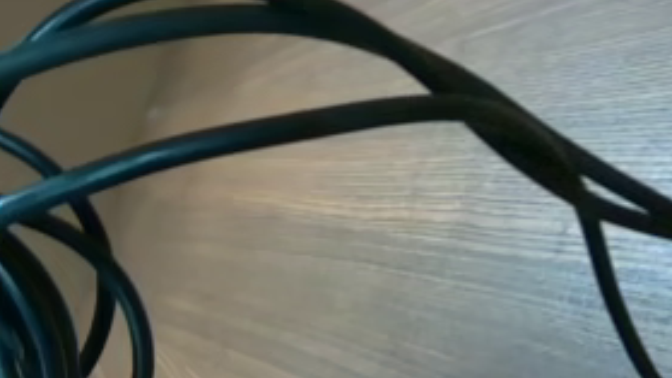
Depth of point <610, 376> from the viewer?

I'd say 25.1 centimeters.

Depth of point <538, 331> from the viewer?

I'd say 28.3 centimeters.

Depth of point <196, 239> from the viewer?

I'd say 63.0 centimeters.

